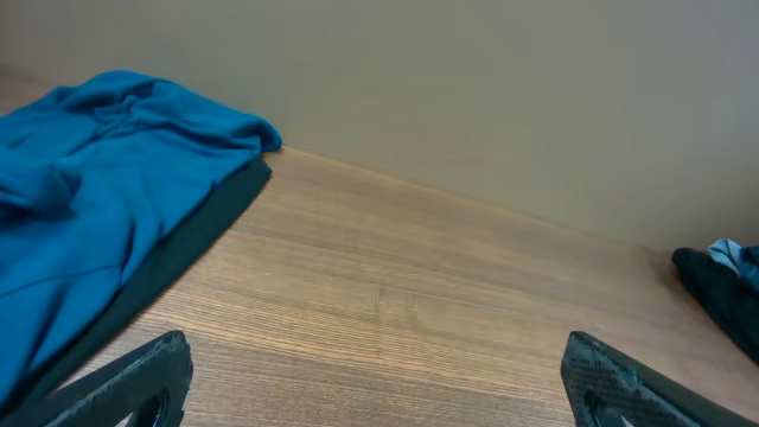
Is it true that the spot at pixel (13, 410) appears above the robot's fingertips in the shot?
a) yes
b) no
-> b
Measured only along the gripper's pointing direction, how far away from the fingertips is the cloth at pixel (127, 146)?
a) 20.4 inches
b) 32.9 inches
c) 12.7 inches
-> c
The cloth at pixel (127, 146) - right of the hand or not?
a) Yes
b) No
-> b
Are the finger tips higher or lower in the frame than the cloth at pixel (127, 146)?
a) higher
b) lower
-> b
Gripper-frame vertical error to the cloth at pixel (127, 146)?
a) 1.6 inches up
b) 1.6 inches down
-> b
